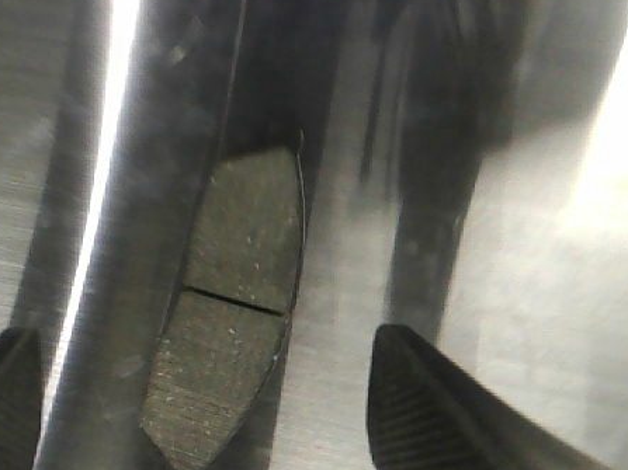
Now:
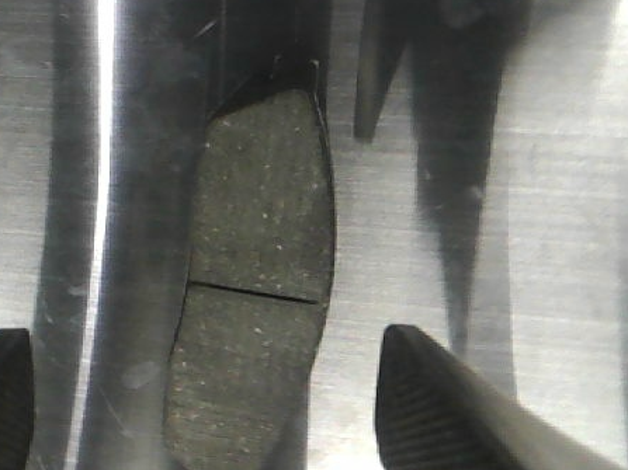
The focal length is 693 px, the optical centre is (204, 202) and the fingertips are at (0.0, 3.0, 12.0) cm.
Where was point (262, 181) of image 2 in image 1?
[250, 213]
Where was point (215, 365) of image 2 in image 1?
[193, 357]
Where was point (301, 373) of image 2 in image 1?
[261, 371]
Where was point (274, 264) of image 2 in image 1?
[251, 279]
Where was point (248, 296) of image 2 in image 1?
[227, 302]
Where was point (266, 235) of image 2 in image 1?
[247, 255]
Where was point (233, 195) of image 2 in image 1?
[227, 221]
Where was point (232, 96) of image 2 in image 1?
[234, 147]
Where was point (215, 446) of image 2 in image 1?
[183, 427]
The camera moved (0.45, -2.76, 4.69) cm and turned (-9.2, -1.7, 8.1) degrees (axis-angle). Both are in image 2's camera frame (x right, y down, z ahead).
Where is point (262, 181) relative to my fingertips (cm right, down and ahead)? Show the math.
Match in image 1: (250, 213)
Lens distortion: small
Without the rotation = (250, 213) rotated by (9.2, 1.7, -8.1) degrees = (264, 93)
Disparity in y = 93 - 181 = -88 px
Pixels from centre = 93 - 202 = -109 px
Depth = (focal length * move down - pixels from centre * move ahead) / disparity = (693 * (-2.76) - (-109) * 4.69) / (-88) = (-1912.68 - (-511.21)) / (-88) = -1401.47 / (-88) = 15.9 cm
Right of the camera = (x - centre x) * depth / focal length = (262 - 204) * 15.9 / 693 = 1.3 cm
Down from the camera = (y - centre y) * depth / focal length = (181 - 202) * 15.9 / 693 = -0.5 cm
Offset = (right, down, depth) - fingertips = (1.3, -0.5, 15.9) - (0.0, 3.0, 12.0) = (1.3, -3.5, 3.9) cm
Is that point where the fingertips would close? no
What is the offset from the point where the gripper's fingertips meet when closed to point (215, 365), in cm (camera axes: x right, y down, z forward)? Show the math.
Match in image 1: (193, 357)
Lens distortion: small
Without the rotation = (193, 357) rotated by (9.2, 1.7, -8.1) degrees = (227, 242)
Disparity in y = 242 - 365 = -123 px
Pixels from centre = 242 - 202 = 40 px
Depth = (focal length * move down - pixels from centre * move ahead) / disparity = (693 * (-2.76) - 40 * 4.69) / (-123) = (-1912.68 - 187.6) / (-123) = -2100.28 / (-123) = 17.1 cm
Right of the camera = (x - centre x) * depth / focal length = (215 - 204) * 17.1 / 693 = 0.3 cm
Down from the camera = (y - centre y) * depth / focal length = (365 - 202) * 17.1 / 693 = 4.0 cm
Offset = (right, down, depth) - fingertips = (0.3, 4.0, 17.1) - (0.0, 3.0, 12.0) = (0.3, 1.0, 5.1) cm
Is that point where the fingertips would close? no
